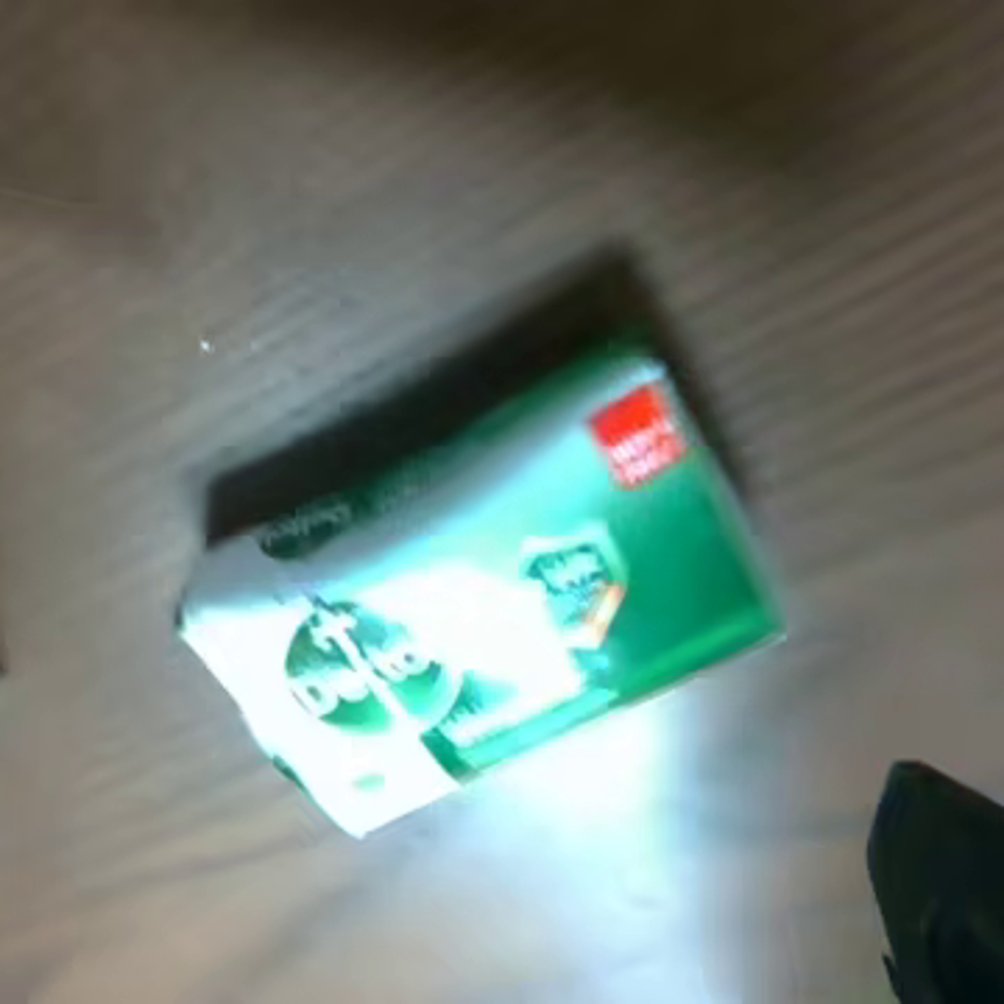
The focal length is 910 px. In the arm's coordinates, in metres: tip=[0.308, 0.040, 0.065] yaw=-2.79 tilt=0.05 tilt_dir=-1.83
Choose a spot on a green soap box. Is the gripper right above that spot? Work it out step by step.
Green soap box: pixel (489, 595)
Where the gripper would land: (414, 605)
Gap right in the image ≈ 0.011 m
Gap up in the image ≈ 0.002 m
Image right, in the arm's axes = (cos(yaw), sin(yaw)) = (cos(-2.79), sin(-2.79)) = (-0.939, -0.344)
Image up, in the arm's axes = (-sin(yaw), cos(yaw)) = (0.344, -0.939)
Move = gap right × image right + gap up × image up = 0.011 × (-0.939, -0.344) + 0.002 × (0.344, -0.939) = (-0.010, -0.006) m
Goal = tip + move = (0.308, 0.040) + (-0.010, -0.006) = (0.298, 0.034) m
Distance to move = √((-0.010)² + (-0.006)²) = 0.012 m
Lined up (within 0.02 m)? 0.012 < 0.02, so yes
